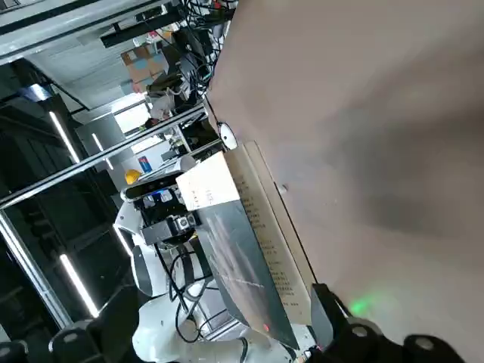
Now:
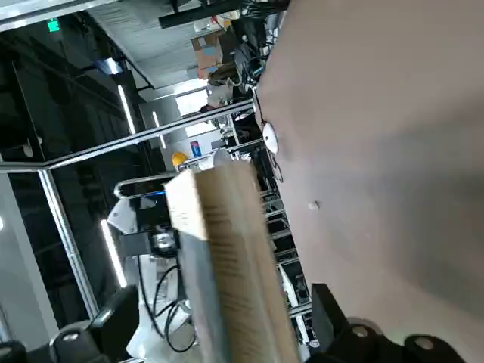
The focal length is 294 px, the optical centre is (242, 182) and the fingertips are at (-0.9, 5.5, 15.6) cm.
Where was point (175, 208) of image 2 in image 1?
[195, 191]
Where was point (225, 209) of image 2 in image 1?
[243, 178]
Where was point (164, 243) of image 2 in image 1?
[183, 225]
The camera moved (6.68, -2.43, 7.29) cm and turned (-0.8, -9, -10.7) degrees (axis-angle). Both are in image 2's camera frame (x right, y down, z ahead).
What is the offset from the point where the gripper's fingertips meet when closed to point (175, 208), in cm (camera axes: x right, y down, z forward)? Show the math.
Same point in image 1: (195, 191)
Lens distortion: small
Without the rotation = (195, 191) rotated by (0.8, 9, 10.7) degrees = (241, 182)
Shift in x = 241 - 175 = 66 px
Pixels from centre = 241 - 242 = -1 px
Depth = (focal length × move right - pixels from centre × move ahead) / shift = (294 × 6.68 - (-1) × 7.29) / 66 = (1963.92 - (-7.29)) / 66 = 1971.21 / 66 = 29.9 cm
Right of the camera = (x - centre x) × depth / focal length = (175 - 242) × 29.9 / 294 = -6.8 cm
Down from the camera = (y - centre y) × depth / focal length = (208 - 182) × 29.9 / 294 = 2.6 cm
Offset = (right, down, depth) - fingertips = (-6.8, 2.6, 29.9) - (-0.9, 5.5, 15.6) = (-5.9, -2.9, 14.3) cm
Between the fingers? no
